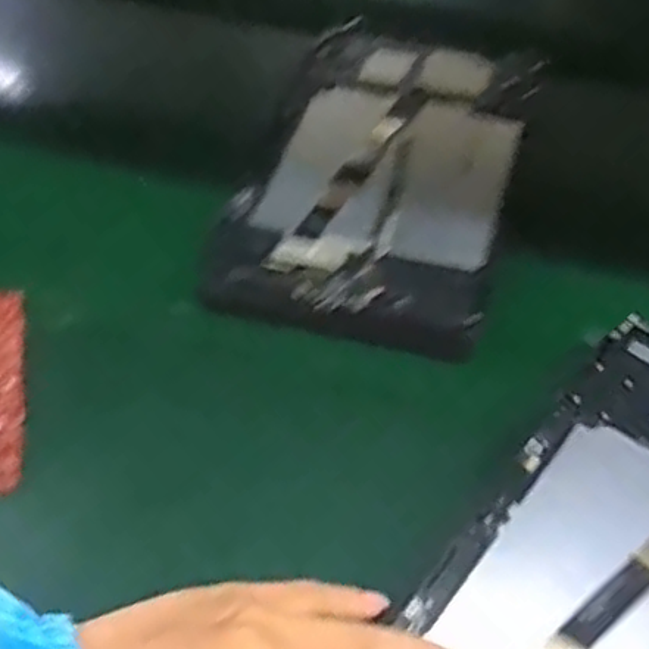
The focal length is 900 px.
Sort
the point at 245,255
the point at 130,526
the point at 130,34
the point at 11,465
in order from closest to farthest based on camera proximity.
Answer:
1. the point at 11,465
2. the point at 245,255
3. the point at 130,526
4. the point at 130,34

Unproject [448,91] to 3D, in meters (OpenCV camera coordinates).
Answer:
(0.077, -0.146, 0.565)

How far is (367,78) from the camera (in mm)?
580

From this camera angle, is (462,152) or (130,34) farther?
(130,34)

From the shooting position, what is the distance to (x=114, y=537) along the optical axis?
535mm

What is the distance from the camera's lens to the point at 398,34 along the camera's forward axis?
601 millimetres

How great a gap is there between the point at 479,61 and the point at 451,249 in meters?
0.174

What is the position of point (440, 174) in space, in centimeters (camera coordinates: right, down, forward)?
(6.6, -8.5, 50.9)

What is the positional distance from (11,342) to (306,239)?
6.42 inches

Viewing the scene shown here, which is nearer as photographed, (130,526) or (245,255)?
(245,255)

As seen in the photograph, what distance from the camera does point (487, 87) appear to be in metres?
0.565

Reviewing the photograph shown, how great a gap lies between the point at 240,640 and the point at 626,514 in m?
0.171

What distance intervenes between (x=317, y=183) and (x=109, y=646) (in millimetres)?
290

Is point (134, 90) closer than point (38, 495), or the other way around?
point (38, 495)

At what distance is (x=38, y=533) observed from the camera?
1.732 feet

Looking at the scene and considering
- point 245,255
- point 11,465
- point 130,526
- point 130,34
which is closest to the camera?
point 11,465

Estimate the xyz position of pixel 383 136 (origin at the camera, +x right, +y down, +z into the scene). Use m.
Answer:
(0.035, -0.113, 0.539)

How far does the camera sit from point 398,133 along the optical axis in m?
0.540

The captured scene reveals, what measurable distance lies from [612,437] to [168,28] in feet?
1.895

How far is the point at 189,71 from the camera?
2.626 feet

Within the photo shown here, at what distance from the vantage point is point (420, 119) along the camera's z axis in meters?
0.546

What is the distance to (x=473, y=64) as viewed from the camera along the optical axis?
1.900ft

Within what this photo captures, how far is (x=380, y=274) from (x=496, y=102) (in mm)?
164
